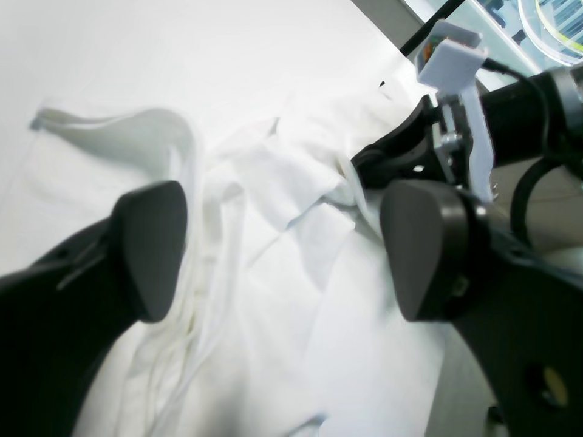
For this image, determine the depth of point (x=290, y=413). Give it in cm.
about 20.0cm
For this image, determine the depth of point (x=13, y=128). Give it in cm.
about 19.4cm
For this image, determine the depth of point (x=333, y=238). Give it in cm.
about 26.1cm
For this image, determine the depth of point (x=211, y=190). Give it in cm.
about 22.9cm
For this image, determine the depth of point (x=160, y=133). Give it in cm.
about 20.9cm
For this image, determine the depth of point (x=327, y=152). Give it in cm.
about 28.8cm
